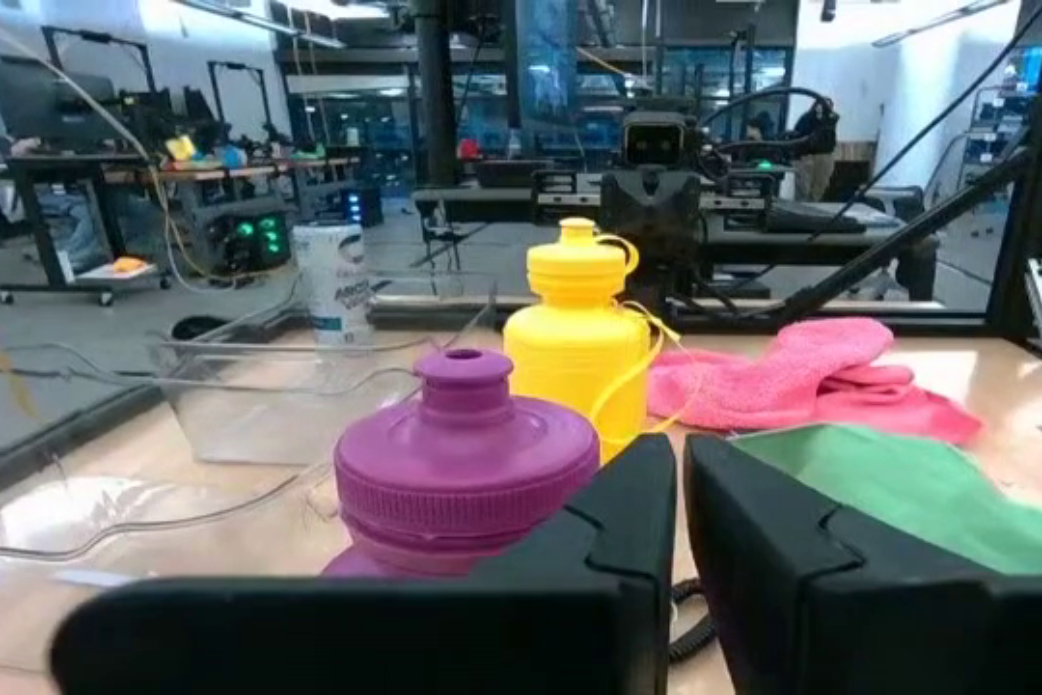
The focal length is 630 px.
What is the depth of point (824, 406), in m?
0.465
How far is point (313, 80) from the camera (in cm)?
420.5
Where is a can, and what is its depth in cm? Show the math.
Pixel: (329, 250)
Endpoints: (303, 289), (366, 279)
Span in the image = √((366 - 303)² + (289 - 279)²) = 64 px
Actual span ≈ 6.0 cm
Depth = focal length × actual span / span in the image = 630 × 6.0 / 64 = 59.1 cm
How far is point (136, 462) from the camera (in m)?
0.393
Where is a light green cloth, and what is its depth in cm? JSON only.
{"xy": [898, 475], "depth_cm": 33.0}
